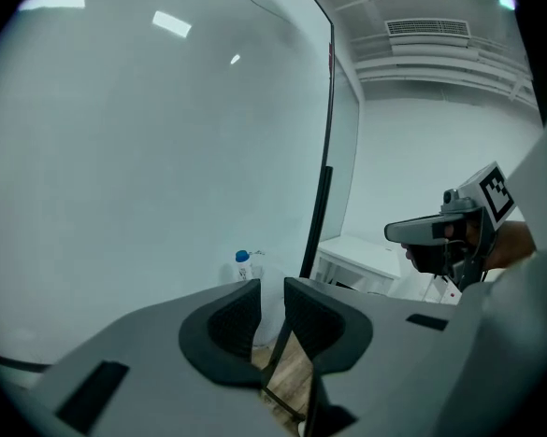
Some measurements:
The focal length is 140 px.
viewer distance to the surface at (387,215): 1318 millimetres
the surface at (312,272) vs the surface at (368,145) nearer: the surface at (312,272)
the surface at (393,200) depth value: 1282 millimetres
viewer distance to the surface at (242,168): 154 millimetres
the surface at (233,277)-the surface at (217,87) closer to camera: the surface at (217,87)
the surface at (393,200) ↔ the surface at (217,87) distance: 1809 millimetres
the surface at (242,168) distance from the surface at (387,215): 1739 millimetres
